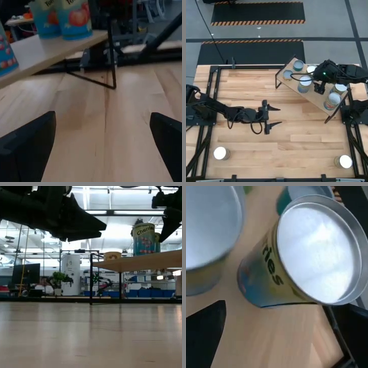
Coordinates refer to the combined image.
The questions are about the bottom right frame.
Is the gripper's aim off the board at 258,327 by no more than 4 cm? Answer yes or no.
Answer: No
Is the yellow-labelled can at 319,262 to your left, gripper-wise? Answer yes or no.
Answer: No
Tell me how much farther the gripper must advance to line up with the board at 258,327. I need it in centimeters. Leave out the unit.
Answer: 4.7
